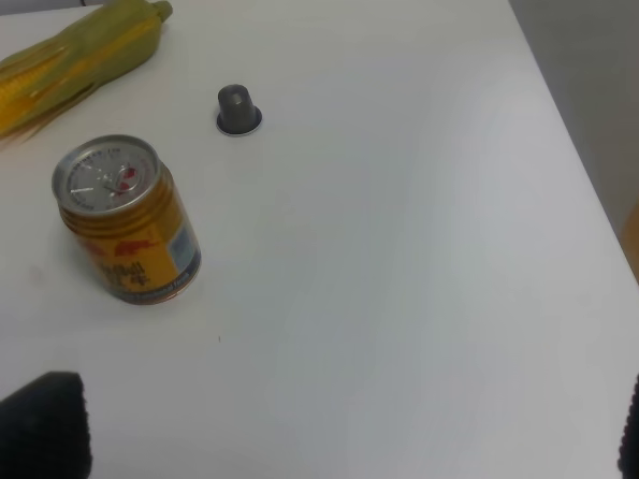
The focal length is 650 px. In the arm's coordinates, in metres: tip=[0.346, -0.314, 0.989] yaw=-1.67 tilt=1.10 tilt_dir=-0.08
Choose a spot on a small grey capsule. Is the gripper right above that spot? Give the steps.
Small grey capsule: at (237, 111)
Spot straight below the gripper: below the image
Error right in the image ~ -0.081 m
Error up in the image ~ 0.363 m
Image right, in the arm's axes = (cos(yaw), sin(yaw)) = (cos(-1.67), sin(-1.67)) = (-0.099, -0.995)
Image up, in the arm's axes = (-sin(yaw), cos(yaw)) = (0.995, -0.099)
Move = error right * image right + error up * image up = -0.081 * (-0.099, -0.995) + 0.363 * (0.995, -0.099) = (0.369, 0.045) m
Goal = tip + move = (0.346, -0.314) + (0.369, 0.045) = (0.715, -0.269) m
Length of the move = sqrt(0.369**2 + 0.045**2) = 0.372 m
Lined up (within 0.02 m)? 0.372 >= 0.02, so no
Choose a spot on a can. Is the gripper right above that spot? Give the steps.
Can: at (127, 220)
Spot straight below the gripper: below the image
Error right in the image ~ -0.121 m
Error up in the image ~ 0.199 m
Image right, in the arm's axes = (cos(yaw), sin(yaw)) = (cos(-1.67), sin(-1.67)) = (-0.099, -0.995)
Image up, in the arm's axes = (-sin(yaw), cos(yaw)) = (0.995, -0.099)
Move = error right * image right + error up * image up = -0.121 * (-0.099, -0.995) + 0.199 * (0.995, -0.099) = (0.210, 0.101) m
Goal = tip + move = (0.346, -0.314) + (0.210, 0.101) = (0.556, -0.213) m
Length of the move = sqrt(0.210**2 + 0.101**2) = 0.233 m
Lined up (within 0.02 m)? 0.233 >= 0.02, so no
